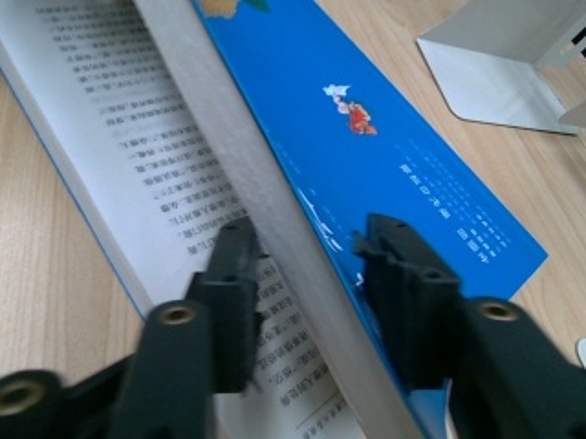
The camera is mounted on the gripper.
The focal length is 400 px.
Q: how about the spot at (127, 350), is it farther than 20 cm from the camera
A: No
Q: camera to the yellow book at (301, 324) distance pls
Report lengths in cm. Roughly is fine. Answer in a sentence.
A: There isn't a yellow book in this view.
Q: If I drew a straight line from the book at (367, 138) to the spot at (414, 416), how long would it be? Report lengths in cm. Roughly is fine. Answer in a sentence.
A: That's roughly 13 cm.
